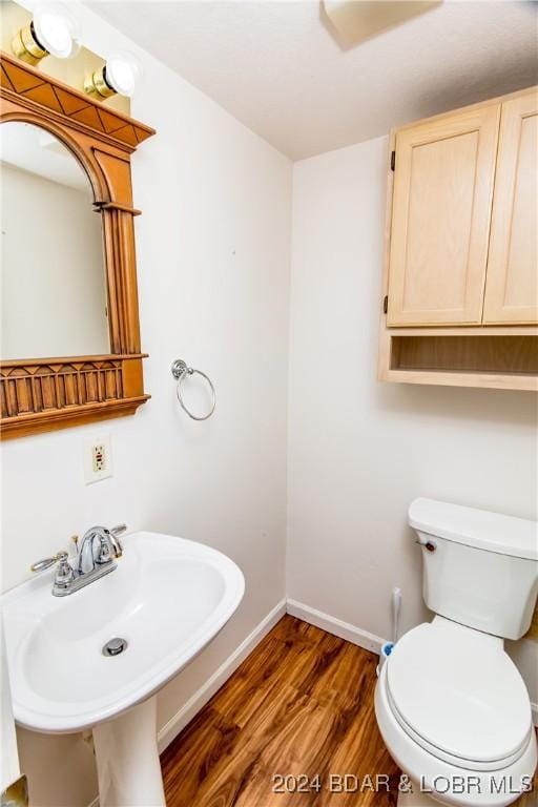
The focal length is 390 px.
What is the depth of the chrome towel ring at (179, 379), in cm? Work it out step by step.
Endpoints: (183, 360), (198, 422)
True size ≈ 21.9 cm
Size in the image = sqrt((198 - 183)^2 + (422 - 360)^2) = 64 px
Depth = focal length * true size / size in the image = 390 * 21.9 / 64 = 133.5 cm
